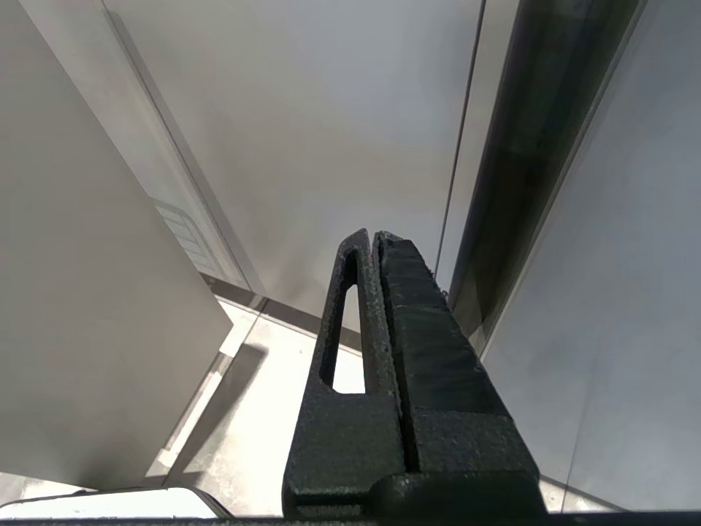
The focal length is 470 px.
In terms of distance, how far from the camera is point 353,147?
1.282 feet

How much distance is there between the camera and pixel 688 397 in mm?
359

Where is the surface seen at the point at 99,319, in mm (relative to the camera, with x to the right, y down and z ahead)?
(-275, 62, 499)

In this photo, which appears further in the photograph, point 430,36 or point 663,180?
point 430,36

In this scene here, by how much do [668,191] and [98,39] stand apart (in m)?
0.458

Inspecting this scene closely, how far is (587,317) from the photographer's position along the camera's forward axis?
0.332 meters

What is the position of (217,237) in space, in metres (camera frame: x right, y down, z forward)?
(-0.194, -0.037, 0.674)

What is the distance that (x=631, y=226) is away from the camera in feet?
0.826

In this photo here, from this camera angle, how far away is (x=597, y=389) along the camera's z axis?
40.5 centimetres

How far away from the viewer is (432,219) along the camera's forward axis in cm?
43.4

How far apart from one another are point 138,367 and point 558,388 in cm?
48.8

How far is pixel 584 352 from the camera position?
36.8 cm

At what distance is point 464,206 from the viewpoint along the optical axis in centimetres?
41.8

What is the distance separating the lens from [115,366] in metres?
0.543

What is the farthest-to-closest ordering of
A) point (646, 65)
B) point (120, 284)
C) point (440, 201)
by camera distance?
point (120, 284) → point (440, 201) → point (646, 65)

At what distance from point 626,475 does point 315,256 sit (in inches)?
17.36

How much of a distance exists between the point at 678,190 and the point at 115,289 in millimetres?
508

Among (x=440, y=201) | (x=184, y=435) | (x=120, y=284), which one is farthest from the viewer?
(x=184, y=435)

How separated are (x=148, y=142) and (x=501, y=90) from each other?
1.311 feet

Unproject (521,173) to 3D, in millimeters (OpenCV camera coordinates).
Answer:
(131, -69, 363)

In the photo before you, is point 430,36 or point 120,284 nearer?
point 430,36

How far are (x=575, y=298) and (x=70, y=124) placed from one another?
1.390 ft

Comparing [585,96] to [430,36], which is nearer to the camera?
[585,96]
